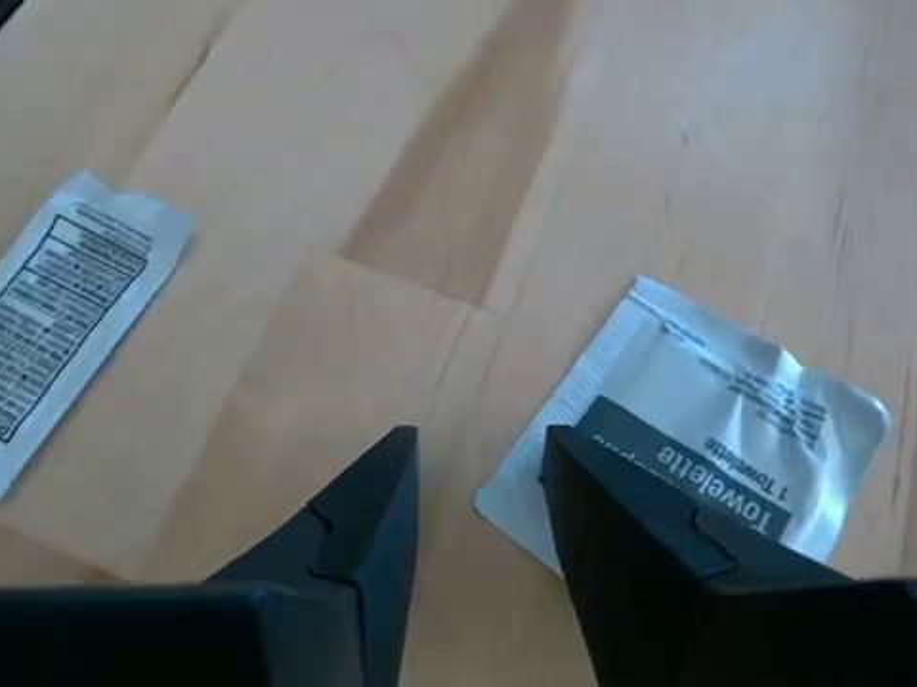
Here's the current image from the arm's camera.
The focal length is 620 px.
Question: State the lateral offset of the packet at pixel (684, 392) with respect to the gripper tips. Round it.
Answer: right: 1 in

